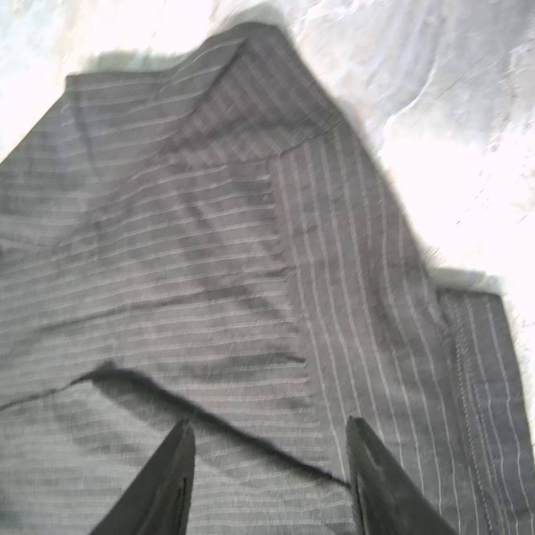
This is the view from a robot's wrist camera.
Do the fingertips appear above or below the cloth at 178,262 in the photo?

In the photo, the fingertips are below the cloth at 178,262.

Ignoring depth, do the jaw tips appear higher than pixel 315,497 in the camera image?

Yes.

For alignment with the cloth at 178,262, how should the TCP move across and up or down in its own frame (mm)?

Move the gripper 76 mm to the left and 33 mm down.

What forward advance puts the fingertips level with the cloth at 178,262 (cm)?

17.9 cm forward.

